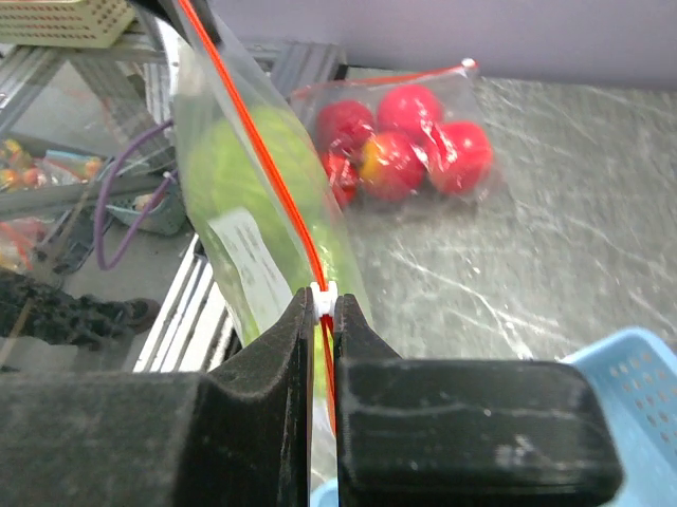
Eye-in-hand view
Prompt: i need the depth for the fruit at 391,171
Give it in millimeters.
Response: Its depth is about 446 mm.

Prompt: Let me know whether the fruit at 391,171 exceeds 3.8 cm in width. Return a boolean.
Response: True

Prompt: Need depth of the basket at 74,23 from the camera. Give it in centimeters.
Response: That's 65.2 cm.

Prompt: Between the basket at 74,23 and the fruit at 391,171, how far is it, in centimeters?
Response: The distance is about 59.0 cm.

